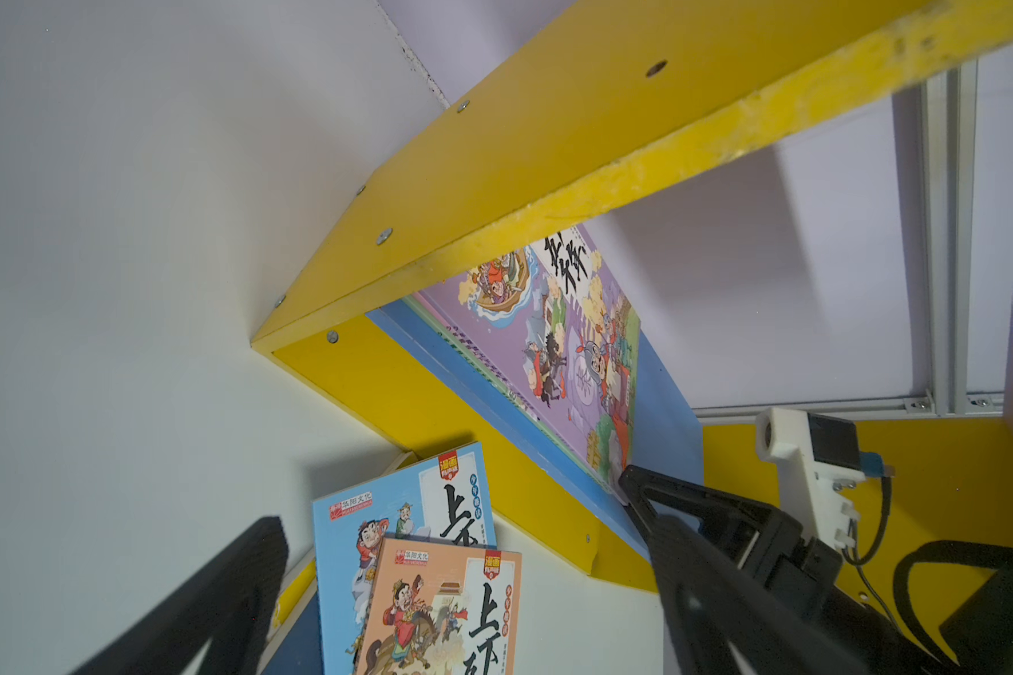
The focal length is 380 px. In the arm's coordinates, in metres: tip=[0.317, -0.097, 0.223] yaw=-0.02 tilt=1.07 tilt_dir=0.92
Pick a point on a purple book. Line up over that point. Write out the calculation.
Purple book: pixel (567, 344)
Spot straight below the gripper: (210, 487)
Gap right in the image: about 0.166 m
Gap up in the image: about 0.087 m
Image right, in the arm's axes = (cos(yaw), sin(yaw)) = (cos(-0.02), sin(-0.02)) = (1.000, -0.020)
Image up, in the arm's axes = (-sin(yaw), cos(yaw)) = (0.020, 1.000)
Move = gap right * image right + gap up * image up = 0.166 * (1.000, -0.020) + 0.087 * (0.020, 1.000) = (0.168, 0.084) m
Target = tip + move = (0.317, -0.097) + (0.168, 0.084) = (0.485, -0.013) m
Length of the move = sqrt(0.168^2 + 0.084^2) = 0.188 m
Lined up already (within 0.02 m)? 0.188 >= 0.02, so no
